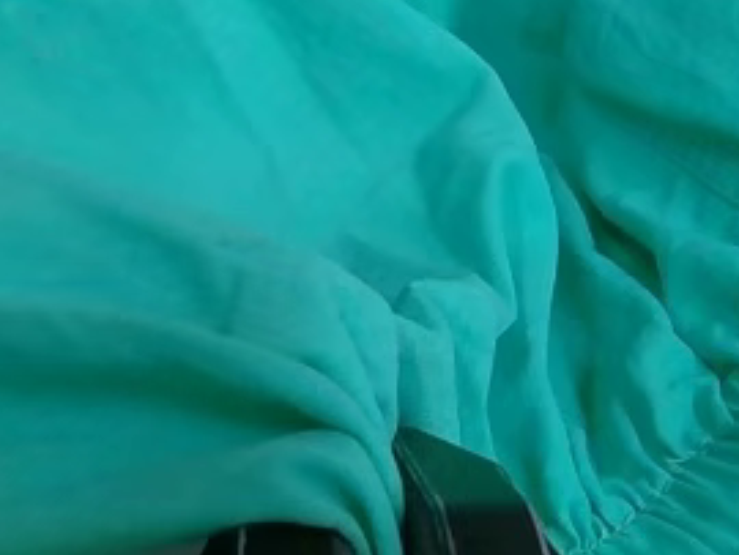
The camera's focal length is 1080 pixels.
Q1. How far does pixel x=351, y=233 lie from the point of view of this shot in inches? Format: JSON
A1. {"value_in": 5.3}

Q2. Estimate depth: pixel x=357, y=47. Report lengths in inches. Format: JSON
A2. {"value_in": 5.9}

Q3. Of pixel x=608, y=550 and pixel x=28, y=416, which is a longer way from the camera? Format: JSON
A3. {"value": "pixel x=608, y=550"}

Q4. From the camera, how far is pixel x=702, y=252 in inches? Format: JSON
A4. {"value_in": 5.2}

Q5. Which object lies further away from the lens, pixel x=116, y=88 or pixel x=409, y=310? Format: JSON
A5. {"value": "pixel x=116, y=88"}

